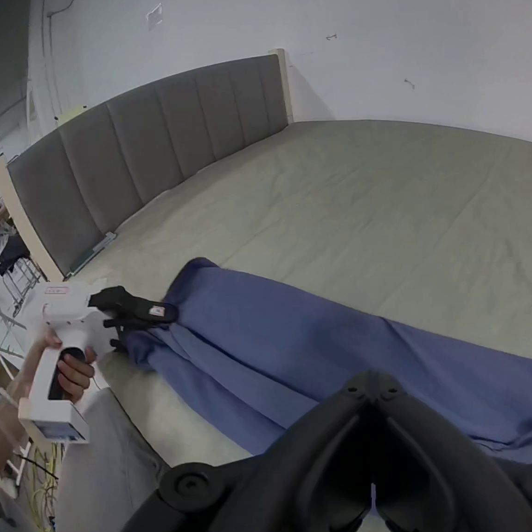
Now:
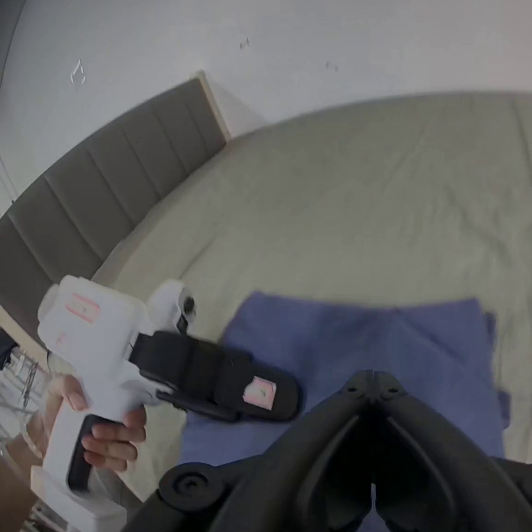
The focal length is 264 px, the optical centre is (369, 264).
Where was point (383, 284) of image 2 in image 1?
[445, 307]
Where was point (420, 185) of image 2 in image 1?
[482, 226]
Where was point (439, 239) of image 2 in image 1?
[494, 280]
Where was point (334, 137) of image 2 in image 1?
[402, 153]
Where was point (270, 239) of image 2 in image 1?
[339, 237]
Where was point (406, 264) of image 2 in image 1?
[465, 295]
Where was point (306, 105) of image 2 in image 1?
[375, 112]
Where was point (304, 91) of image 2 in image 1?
[377, 97]
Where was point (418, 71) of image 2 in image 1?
[488, 109]
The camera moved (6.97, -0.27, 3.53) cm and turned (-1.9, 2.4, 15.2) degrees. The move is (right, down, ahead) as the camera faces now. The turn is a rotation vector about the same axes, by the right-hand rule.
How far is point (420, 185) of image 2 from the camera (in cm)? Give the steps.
Same point in image 1: (482, 226)
Lens distortion: too large to triangulate
Depth ≈ 37.8 cm
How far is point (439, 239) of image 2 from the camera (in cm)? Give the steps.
Same point in image 1: (494, 280)
Lens distortion: too large to triangulate
Depth ≈ 29.1 cm
